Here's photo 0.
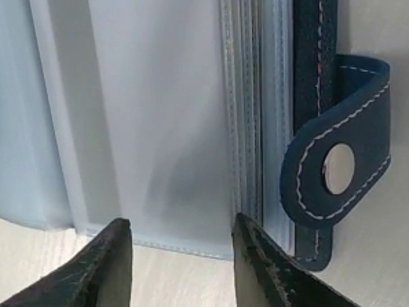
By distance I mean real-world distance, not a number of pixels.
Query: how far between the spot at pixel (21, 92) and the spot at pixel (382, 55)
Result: 104 mm
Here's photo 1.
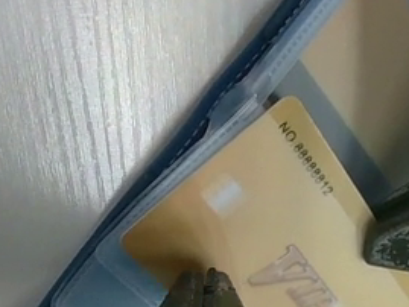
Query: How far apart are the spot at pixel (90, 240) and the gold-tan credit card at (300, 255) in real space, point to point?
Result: 56 mm
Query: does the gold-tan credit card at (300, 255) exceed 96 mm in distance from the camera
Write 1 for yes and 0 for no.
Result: 1
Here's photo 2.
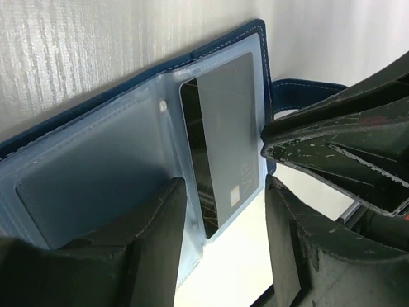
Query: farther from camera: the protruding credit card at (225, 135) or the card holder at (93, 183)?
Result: the protruding credit card
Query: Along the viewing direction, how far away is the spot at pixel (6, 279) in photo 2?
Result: 37 mm
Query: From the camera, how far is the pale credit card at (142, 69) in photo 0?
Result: 142 mm
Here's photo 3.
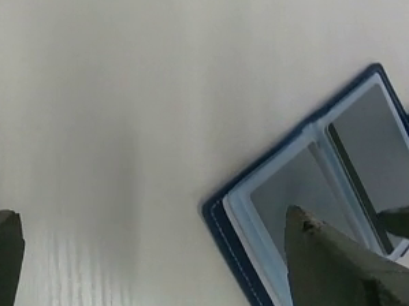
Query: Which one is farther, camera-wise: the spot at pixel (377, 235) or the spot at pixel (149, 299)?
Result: the spot at pixel (377, 235)
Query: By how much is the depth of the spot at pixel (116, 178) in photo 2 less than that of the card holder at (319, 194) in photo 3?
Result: 163 mm
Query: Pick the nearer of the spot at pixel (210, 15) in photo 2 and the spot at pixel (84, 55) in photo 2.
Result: the spot at pixel (84, 55) in photo 2
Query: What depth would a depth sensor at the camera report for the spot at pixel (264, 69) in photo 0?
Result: 130 mm
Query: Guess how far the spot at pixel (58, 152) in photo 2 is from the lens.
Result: 104 mm
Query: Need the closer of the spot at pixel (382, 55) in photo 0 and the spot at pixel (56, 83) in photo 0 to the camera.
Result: the spot at pixel (382, 55) in photo 0
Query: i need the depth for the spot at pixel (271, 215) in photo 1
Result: 150 mm
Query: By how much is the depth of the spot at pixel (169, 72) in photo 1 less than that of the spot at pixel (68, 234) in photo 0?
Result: 54 mm
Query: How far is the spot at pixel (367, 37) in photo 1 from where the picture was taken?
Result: 157 mm
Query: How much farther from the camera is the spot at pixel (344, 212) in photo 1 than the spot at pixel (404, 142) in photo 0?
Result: 27 mm
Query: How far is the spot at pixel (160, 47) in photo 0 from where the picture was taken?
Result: 137 mm
